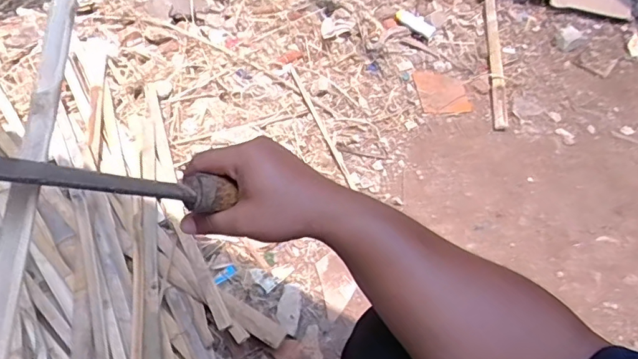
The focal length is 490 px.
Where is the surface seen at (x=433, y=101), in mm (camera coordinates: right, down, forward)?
(292, -200, 1256)

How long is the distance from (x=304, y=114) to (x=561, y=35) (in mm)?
913

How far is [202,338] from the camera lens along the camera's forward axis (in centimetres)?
81.1

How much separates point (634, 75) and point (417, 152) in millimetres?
860

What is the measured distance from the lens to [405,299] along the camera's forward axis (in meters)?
0.376

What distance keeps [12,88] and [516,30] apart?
1.386m

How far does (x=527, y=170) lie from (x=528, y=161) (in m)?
0.034

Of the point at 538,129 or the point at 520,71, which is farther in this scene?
the point at 520,71

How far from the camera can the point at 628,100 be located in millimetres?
1392

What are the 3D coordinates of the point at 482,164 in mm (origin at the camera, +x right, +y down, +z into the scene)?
(368, -33, 1106)

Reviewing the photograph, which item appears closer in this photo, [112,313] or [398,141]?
[112,313]

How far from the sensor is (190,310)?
0.839 metres

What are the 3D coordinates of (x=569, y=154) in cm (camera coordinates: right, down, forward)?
(60.2, -5.9, 118.3)

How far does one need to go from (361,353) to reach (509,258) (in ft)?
2.060

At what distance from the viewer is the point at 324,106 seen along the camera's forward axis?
118.5cm

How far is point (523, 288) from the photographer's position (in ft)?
1.263

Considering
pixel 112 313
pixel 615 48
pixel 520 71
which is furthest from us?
pixel 615 48

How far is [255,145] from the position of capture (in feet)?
1.328

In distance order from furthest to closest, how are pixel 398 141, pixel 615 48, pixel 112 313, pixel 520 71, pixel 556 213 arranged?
pixel 615 48 > pixel 520 71 > pixel 398 141 > pixel 556 213 > pixel 112 313

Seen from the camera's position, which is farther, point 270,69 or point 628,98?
point 628,98

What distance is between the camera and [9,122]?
1.061 meters

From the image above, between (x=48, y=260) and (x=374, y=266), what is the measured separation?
713 millimetres

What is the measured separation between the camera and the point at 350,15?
53.18 inches
